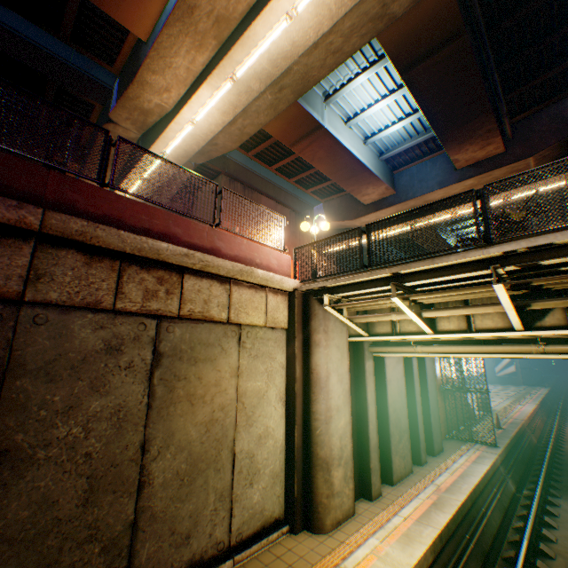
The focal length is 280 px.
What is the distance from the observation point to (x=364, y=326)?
8797 millimetres

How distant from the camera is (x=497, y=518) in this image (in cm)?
961

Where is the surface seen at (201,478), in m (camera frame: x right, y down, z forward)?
(-1.64, 3.89, 5.67)

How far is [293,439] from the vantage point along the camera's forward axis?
7.28 m

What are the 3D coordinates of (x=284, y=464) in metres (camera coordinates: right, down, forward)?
(0.01, 4.61, 7.24)

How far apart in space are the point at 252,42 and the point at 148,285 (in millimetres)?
7247

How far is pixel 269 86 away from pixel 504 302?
29.2 ft

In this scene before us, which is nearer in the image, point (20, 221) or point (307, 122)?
point (20, 221)

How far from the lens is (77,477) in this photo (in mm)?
4320

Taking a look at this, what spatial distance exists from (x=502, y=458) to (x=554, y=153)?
47.0ft

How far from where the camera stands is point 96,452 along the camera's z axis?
178 inches

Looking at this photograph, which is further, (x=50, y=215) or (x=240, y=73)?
(x=240, y=73)

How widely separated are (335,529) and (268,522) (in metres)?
1.70

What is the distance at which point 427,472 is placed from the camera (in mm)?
10398

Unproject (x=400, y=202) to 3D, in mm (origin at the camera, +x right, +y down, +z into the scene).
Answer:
(7024, -4888, 17094)

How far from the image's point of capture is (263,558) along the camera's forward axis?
233 inches

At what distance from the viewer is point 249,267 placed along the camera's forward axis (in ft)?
23.6

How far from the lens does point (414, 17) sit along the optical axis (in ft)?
27.6

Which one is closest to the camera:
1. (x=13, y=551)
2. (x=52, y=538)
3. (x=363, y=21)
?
(x=13, y=551)

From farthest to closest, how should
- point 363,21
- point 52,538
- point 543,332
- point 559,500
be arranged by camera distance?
1. point 559,500
2. point 363,21
3. point 543,332
4. point 52,538

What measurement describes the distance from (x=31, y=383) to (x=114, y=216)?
3.07 meters

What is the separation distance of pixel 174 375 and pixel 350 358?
18.9ft

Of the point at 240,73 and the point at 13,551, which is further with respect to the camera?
the point at 240,73
